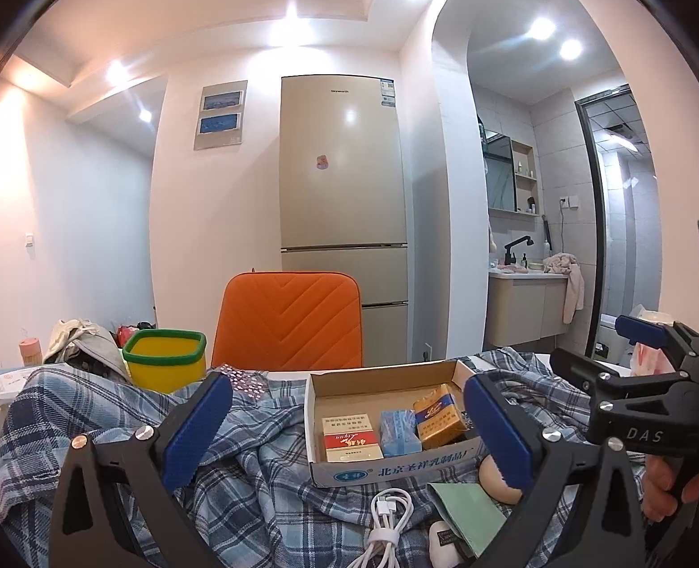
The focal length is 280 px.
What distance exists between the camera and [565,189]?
1.509m

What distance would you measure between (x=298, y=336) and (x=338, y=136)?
33.80 inches

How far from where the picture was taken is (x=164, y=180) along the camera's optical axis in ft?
4.426

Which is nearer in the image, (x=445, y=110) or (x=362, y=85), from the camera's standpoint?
(x=362, y=85)

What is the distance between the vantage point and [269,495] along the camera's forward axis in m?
0.175

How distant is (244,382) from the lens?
0.391m

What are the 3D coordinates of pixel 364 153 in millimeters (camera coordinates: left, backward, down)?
(-64, -1050, -541)

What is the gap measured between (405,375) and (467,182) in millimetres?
1151

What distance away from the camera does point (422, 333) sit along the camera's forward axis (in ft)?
5.200

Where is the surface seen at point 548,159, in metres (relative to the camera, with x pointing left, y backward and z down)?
(-1.606, -1.623, -1.026)

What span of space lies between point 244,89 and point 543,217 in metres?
2.371

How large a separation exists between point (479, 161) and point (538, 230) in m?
1.024

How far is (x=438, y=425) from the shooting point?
0.261 m

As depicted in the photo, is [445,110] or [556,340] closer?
[445,110]

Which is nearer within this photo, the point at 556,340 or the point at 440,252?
the point at 440,252

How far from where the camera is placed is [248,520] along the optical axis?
0.157 m

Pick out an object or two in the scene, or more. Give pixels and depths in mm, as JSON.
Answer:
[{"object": "blue plaid cloth", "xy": [267, 479], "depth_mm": 201}]

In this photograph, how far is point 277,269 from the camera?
1.533 metres
